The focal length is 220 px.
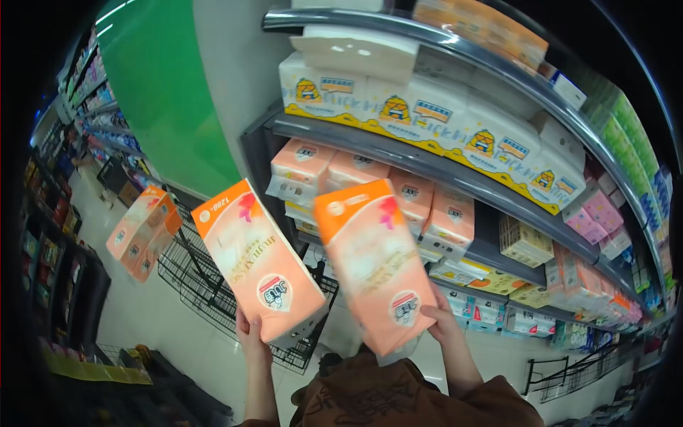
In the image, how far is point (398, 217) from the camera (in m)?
0.41

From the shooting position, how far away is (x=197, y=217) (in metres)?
0.38

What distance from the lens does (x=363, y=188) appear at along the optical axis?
0.41 meters

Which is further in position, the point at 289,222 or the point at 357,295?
the point at 289,222

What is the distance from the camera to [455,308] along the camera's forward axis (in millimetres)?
1382

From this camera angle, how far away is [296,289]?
1.287ft

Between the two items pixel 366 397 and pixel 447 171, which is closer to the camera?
pixel 366 397

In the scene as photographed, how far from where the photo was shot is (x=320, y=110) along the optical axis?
0.46m

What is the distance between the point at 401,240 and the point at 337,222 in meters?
0.12

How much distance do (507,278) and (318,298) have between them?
95.4 cm

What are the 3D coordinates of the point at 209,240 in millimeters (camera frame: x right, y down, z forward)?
(-287, 22, 370)

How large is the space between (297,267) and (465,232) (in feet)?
1.70

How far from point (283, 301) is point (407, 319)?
0.24m

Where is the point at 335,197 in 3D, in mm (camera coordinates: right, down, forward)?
(-32, -58, 395)

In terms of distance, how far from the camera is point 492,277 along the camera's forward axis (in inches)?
34.24

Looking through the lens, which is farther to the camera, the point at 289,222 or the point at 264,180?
the point at 289,222

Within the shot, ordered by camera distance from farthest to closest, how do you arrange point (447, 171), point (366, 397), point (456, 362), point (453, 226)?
point (453, 226) → point (447, 171) → point (456, 362) → point (366, 397)

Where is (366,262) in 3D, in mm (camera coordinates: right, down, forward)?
(24, 58, 379)

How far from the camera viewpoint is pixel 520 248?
0.65 metres

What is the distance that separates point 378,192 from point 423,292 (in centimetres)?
21.4

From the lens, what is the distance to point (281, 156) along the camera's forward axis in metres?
0.58

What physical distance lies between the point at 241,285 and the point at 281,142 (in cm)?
42.5

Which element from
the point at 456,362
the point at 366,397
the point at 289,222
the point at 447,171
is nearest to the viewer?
the point at 366,397
